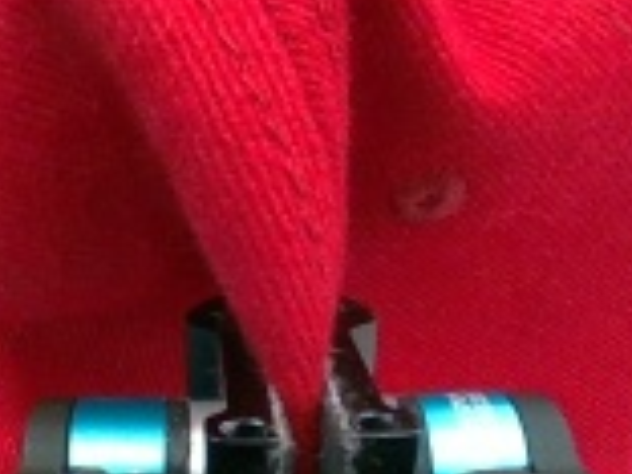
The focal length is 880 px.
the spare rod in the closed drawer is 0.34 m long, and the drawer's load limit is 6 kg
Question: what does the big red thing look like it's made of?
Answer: ribbed knit fabric

Question: Which object lies further away from the lens, the spot @ (277, 151) or the spot at pixel (443, 370)? Format: JSON
Answer: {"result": "spot at pixel (443, 370)"}

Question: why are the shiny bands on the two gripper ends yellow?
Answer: they aren't yellow, the shiny bands are light blue.

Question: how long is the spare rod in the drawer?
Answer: the spare rod is 0.34 m long.

Question: Which is the more faraway one, the spot at pixel (265, 119) or the spot at pixel (597, 228)? Format: JSON
Answer: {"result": "spot at pixel (597, 228)"}

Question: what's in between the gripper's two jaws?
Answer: a pinched fold of the red material is between the jaws.

